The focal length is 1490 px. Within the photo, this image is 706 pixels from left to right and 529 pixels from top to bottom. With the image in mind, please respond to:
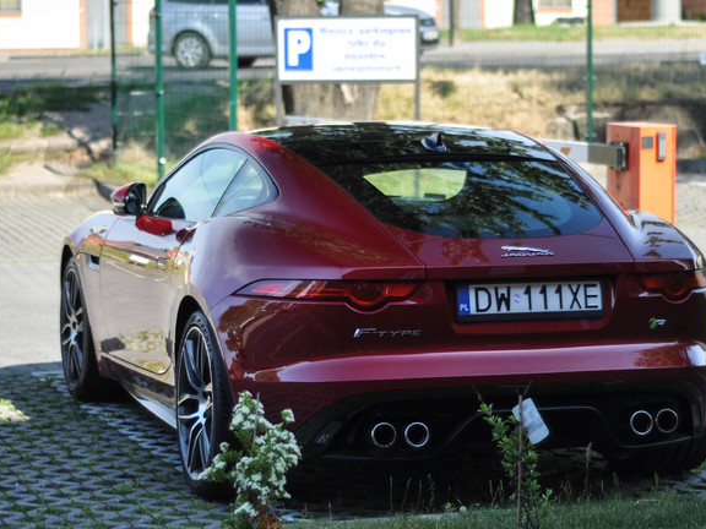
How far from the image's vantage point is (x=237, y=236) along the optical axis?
5.63 meters

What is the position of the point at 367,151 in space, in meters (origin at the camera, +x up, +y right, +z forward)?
(0.46, 0.06, 6.02)

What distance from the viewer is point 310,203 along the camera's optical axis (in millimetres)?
5640

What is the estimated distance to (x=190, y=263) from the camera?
5925mm

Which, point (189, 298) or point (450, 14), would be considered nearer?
point (189, 298)

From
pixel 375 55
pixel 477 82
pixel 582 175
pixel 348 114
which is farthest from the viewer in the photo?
pixel 477 82

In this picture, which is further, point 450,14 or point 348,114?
point 450,14

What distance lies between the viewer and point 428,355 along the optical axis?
206 inches

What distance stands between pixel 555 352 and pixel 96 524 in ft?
5.79

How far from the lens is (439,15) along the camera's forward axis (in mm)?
44583

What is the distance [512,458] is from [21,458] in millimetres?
2896

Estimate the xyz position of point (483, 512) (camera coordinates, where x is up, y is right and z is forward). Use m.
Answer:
(-0.85, 0.45, 5.09)

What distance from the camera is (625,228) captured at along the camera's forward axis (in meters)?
5.66

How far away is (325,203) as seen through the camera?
560cm

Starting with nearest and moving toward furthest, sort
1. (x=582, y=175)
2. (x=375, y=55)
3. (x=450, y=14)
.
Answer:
(x=582, y=175), (x=375, y=55), (x=450, y=14)

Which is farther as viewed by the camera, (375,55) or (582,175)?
(375,55)

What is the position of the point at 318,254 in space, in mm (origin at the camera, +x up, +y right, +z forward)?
(37, -124, 5312)

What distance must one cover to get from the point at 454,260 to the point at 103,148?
51.3ft

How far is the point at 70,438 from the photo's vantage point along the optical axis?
6986 mm

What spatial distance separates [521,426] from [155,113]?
14033mm

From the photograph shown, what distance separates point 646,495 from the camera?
581 cm

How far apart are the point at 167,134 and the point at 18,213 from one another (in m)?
2.08

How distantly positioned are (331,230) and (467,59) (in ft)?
65.6
